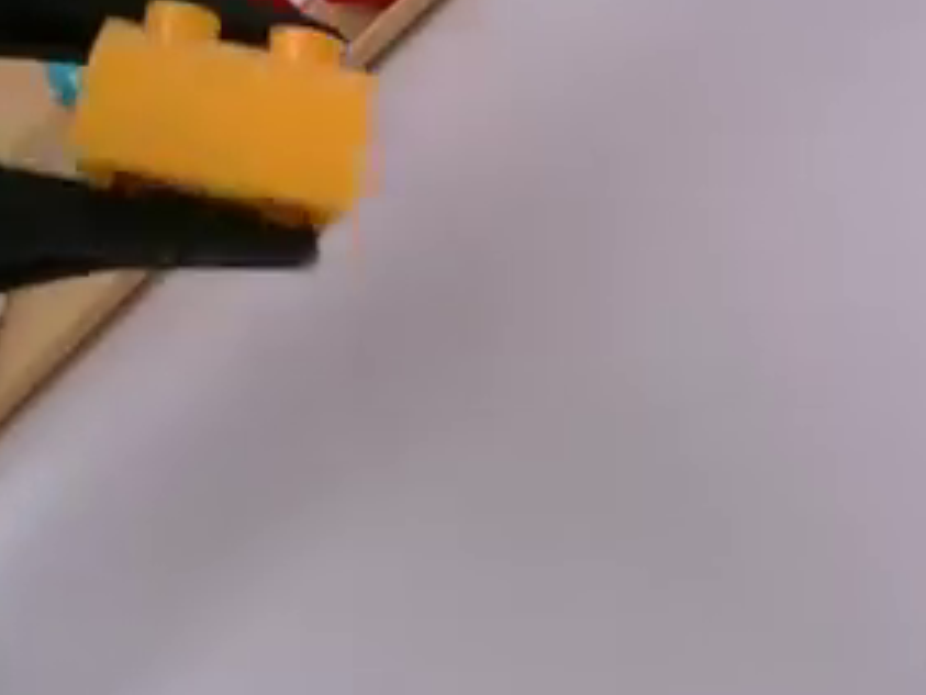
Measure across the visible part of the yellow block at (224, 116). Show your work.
True span ≈ 1.8 cm
Endpoints: (208, 196), (239, 47)
Span in the image = √((239 − 208)² + (196 − 47)²) = 152 px
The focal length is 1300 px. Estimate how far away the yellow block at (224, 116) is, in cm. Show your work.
Depth = focal length × true span ÷ span in the image = 1300 × 1.8 ÷ 152 = 15.4 cm
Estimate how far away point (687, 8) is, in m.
0.399
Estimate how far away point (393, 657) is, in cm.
33.3
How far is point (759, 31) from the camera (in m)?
0.375
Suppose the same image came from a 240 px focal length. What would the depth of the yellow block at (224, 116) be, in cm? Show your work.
Depth = focal length × true span ÷ span in the image = 240 × 1.8 ÷ 152 = 2.8 cm
